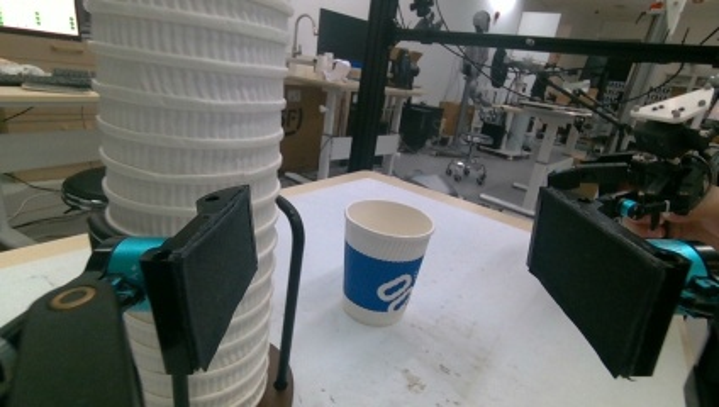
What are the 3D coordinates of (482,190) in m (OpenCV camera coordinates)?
(1.046, -0.091, 3.103)

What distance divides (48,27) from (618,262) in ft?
5.94

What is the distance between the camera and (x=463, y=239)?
20.56 inches

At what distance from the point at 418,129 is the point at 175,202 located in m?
4.33

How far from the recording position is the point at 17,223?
1592mm

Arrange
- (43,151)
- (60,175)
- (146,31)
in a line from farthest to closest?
(60,175), (43,151), (146,31)

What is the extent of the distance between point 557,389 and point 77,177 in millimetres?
1295

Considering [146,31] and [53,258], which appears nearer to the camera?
[146,31]

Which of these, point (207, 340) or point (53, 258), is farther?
point (53, 258)

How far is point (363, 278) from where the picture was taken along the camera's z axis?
30.1cm

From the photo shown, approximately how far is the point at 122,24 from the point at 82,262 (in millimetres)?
307

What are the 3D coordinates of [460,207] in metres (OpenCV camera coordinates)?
(0.187, 0.011, 0.677)

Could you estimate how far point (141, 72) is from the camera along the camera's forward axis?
0.13 meters

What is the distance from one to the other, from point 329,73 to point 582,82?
161.7 cm

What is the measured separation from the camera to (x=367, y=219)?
34.1 cm

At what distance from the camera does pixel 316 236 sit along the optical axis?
1.534ft

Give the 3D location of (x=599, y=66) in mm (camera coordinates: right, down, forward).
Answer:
(1756, -982, 2658)

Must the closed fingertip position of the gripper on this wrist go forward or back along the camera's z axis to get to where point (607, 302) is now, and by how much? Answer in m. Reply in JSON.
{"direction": "back", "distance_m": 0.042}

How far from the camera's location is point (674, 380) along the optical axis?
11.93 inches

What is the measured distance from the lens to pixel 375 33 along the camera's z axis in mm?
1377

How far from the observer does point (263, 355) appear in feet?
0.70

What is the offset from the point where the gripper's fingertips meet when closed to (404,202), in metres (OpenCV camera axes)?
(0.069, -0.005, 0.531)

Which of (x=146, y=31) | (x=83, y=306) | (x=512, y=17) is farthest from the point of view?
(x=512, y=17)

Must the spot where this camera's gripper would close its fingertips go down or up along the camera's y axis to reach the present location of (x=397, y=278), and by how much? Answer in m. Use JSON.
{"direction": "down", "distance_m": 0.055}

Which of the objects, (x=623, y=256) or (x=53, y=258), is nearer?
(x=623, y=256)

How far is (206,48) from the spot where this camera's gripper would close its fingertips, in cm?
9.0

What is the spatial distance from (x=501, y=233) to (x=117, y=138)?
21.07 inches
